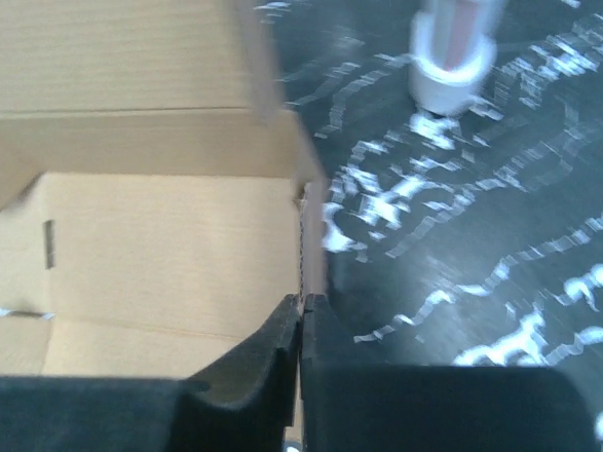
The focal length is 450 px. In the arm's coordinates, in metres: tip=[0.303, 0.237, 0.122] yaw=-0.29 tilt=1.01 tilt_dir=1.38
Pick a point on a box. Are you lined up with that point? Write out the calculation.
Box: at (102, 215)
Spot straight below the gripper: (339, 306)
Error right in the picture ≈ -0.141 m
Error up in the picture ≈ 0.056 m
Picture right, in the arm's axes = (cos(yaw), sin(yaw)) = (cos(-0.29), sin(-0.29)) = (0.958, -0.286)
Picture up, in the arm's axes = (-sin(yaw), cos(yaw)) = (0.286, 0.958)
Move = error right × picture right + error up × picture up = -0.141 × (0.958, -0.286) + 0.056 × (0.286, 0.958) = (-0.119, 0.094) m
Target = tip + move = (0.303, 0.237) + (-0.119, 0.094) = (0.184, 0.331) m
Distance to move = √((-0.119)² + 0.094²) = 0.152 m
Lined up (within 0.02 m)? 0.152 ≥ 0.02, so no
